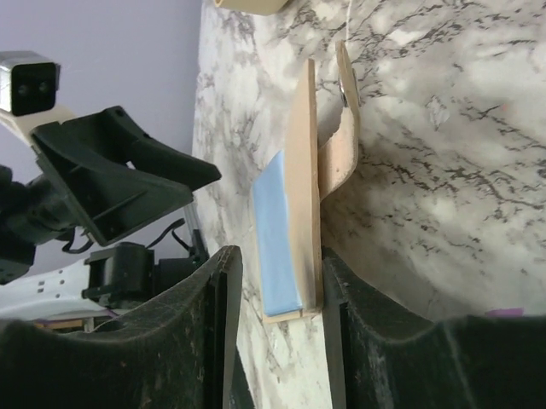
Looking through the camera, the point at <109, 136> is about 34 centimeters away.
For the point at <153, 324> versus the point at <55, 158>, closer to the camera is the point at <153, 324>.
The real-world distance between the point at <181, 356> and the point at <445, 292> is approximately 9 centimeters.
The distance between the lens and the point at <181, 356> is 7 centimeters.
